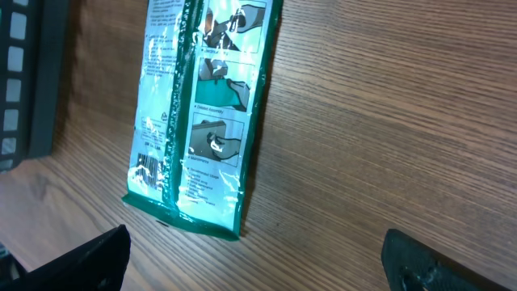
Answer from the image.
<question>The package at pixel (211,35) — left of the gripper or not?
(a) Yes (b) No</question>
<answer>(a)</answer>
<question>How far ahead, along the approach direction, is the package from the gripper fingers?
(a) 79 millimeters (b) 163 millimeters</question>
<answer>(b)</answer>
